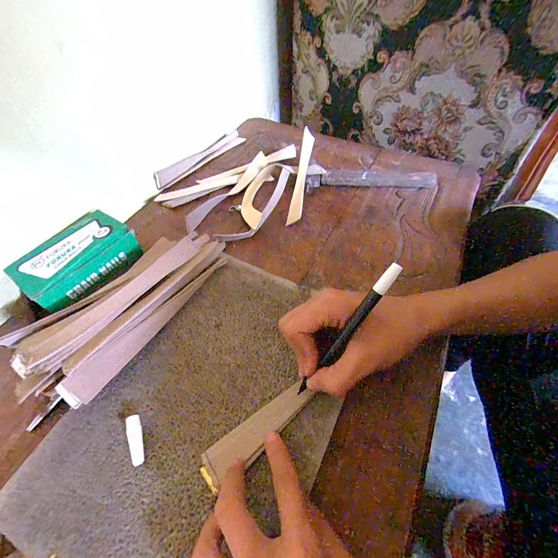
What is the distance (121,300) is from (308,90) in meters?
0.57

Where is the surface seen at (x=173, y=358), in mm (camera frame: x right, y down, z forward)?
(-104, 79, 279)

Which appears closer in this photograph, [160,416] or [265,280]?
[160,416]

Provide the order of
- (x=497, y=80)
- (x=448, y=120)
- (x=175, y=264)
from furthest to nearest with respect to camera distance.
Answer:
(x=448, y=120)
(x=497, y=80)
(x=175, y=264)

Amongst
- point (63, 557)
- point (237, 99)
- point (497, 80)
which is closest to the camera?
point (63, 557)

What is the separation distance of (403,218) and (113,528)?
45.7cm

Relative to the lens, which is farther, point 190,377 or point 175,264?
point 175,264

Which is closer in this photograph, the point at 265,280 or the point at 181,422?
the point at 181,422

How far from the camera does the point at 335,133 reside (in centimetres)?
60.9

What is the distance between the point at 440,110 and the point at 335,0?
0.24 metres

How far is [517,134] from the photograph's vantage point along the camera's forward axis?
1.433 feet

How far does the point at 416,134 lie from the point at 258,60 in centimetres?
39.8

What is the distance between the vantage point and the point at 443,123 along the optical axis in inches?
18.74

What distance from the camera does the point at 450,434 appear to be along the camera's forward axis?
2.022 feet

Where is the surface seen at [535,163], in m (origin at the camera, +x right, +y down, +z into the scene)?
(0.412, -0.185, 0.450)

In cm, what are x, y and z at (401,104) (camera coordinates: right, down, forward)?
(21.6, -30.6, 49.4)

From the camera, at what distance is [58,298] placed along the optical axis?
0.993ft

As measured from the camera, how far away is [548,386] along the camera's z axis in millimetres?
351

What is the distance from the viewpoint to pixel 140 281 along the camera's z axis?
28.9cm

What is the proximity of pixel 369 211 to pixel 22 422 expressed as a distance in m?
0.47

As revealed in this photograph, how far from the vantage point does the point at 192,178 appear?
47.3cm

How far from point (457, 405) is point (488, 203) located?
0.45 meters

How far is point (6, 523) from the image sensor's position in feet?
0.68
